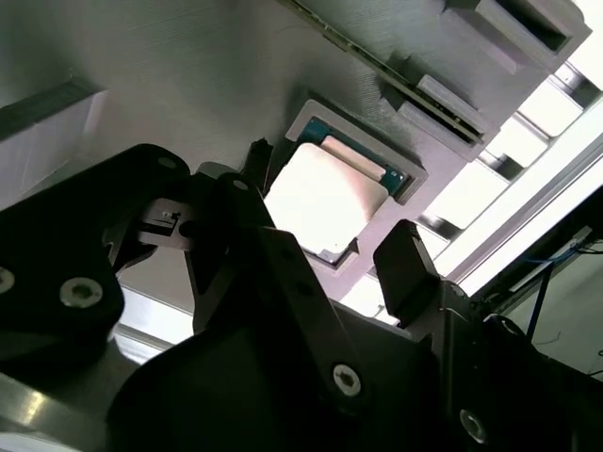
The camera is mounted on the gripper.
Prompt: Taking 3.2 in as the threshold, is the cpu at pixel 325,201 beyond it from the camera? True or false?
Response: True

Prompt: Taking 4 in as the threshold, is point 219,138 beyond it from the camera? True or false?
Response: True

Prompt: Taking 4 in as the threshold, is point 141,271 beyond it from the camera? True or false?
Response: True

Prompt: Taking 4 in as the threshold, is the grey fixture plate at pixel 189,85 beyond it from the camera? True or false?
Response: True

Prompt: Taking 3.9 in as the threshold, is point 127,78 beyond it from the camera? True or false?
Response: True

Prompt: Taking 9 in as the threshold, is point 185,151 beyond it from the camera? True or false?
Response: False

